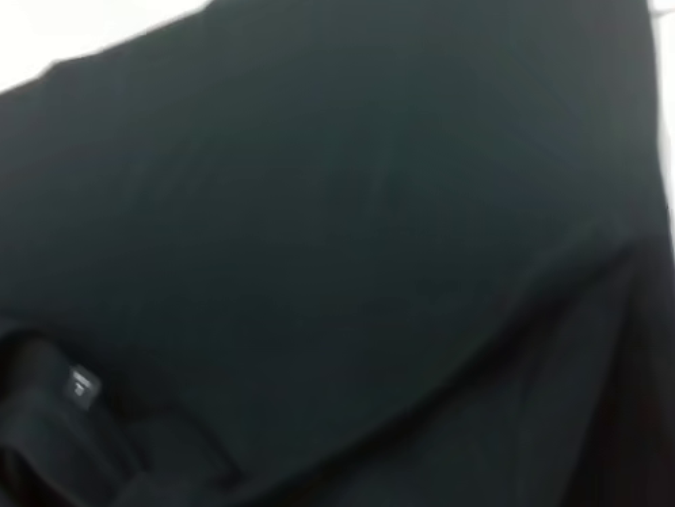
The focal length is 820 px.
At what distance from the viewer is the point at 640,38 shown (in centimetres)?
36.1

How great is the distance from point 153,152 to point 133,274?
0.091 metres

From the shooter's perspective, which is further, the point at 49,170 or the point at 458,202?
the point at 49,170

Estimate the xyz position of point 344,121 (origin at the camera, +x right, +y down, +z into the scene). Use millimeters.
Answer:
(4, -68, 424)

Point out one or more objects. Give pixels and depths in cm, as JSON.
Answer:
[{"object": "shirt", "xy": [320, 218], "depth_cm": 39.0}, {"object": "label", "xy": [80, 384], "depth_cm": 38.4}]

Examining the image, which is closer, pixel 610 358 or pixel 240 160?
pixel 610 358

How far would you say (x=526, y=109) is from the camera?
0.367 metres

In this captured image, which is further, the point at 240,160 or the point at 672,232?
the point at 240,160

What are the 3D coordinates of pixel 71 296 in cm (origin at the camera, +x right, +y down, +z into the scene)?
(-14.5, 2.3, 44.8)

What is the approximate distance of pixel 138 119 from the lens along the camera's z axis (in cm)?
51.5

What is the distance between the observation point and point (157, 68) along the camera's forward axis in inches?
21.21

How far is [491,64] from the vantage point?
396 mm

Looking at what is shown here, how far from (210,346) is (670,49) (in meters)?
0.236

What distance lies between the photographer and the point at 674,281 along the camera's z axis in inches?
11.25

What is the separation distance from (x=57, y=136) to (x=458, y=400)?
0.364 metres

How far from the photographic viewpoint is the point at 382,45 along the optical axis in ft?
1.457

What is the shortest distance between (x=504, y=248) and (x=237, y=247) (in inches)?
5.51

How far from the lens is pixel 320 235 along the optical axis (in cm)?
38.4
